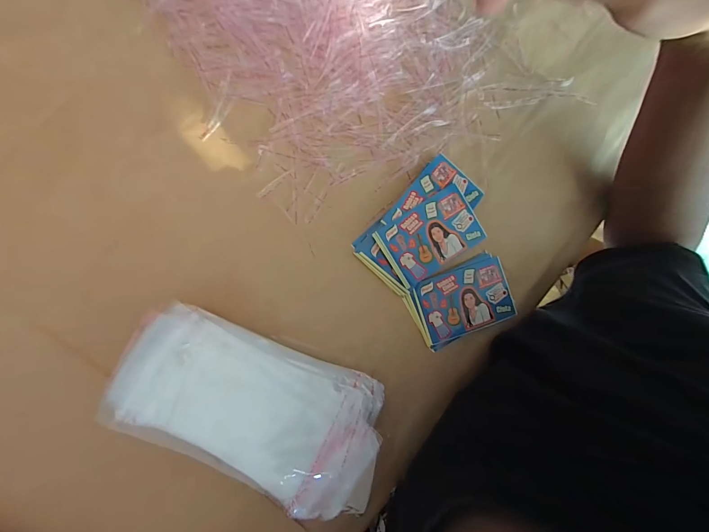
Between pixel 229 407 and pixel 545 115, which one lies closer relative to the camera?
pixel 229 407

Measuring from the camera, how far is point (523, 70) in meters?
0.31

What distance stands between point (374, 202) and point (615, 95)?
280 millimetres

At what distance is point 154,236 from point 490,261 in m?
0.31

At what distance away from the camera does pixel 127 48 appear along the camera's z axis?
278 millimetres

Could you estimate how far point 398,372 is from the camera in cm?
28.8

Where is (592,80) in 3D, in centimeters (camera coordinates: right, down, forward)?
(25.1, -19.6, 32.5)

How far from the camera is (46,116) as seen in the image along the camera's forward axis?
0.27 m

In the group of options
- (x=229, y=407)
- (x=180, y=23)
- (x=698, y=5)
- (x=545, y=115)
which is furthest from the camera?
(x=545, y=115)

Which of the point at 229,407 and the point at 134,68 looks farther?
the point at 134,68

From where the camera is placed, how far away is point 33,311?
263mm

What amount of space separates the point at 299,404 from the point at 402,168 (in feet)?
0.76

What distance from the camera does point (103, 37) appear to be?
0.911ft

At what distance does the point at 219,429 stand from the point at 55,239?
0.707 feet

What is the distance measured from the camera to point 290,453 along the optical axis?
0.825ft

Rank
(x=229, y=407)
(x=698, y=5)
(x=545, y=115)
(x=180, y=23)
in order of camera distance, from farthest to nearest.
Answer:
1. (x=545, y=115)
2. (x=180, y=23)
3. (x=229, y=407)
4. (x=698, y=5)

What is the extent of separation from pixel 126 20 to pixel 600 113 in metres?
0.47

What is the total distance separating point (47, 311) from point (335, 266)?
0.824ft

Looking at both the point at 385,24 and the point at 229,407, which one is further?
the point at 385,24

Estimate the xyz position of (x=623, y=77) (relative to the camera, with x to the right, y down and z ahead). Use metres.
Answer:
(0.282, -0.198, 0.323)

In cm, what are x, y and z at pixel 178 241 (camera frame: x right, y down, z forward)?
(-15.9, -2.3, 27.8)

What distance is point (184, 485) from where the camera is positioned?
29.9 centimetres

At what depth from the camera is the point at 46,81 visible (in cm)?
27.3
